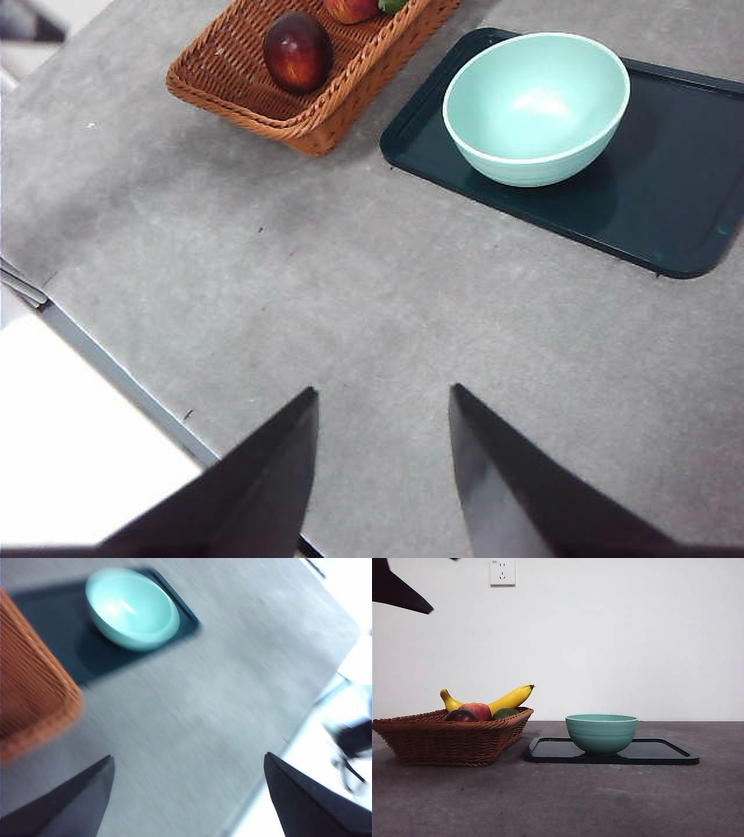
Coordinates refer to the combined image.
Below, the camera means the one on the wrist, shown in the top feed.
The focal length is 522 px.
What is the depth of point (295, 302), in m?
0.396
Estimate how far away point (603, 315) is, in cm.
32.7
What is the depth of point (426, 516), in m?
0.299
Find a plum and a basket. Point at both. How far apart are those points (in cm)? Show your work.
Plum: at (299, 51), depth ≈ 45.8 cm
Basket: at (332, 110), depth ≈ 41.2 cm
Gap in the image plane ≈ 7.4 cm
Depth gap = 45.8 - 41.2 = 4.6 cm
Distance = √(gap in the image plane² + depth gap²) = √(7.4² + 4.6²) = 8.7 cm
